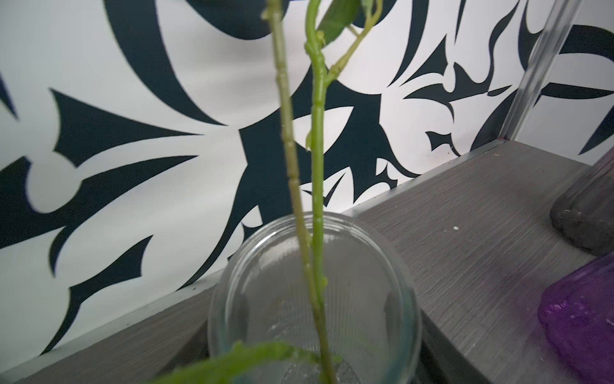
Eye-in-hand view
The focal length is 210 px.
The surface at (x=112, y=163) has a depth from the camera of 8.6 inches.
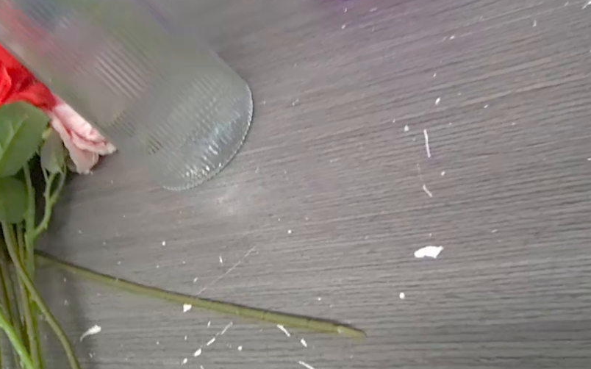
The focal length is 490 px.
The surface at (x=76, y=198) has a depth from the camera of 15.3 inches.
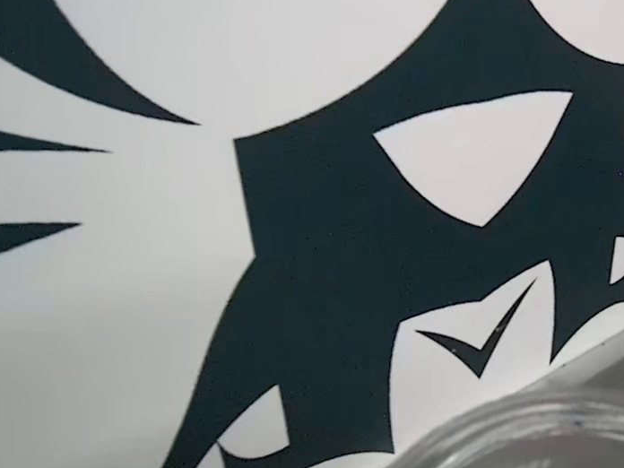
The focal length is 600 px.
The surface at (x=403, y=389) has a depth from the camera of 13.2 inches.
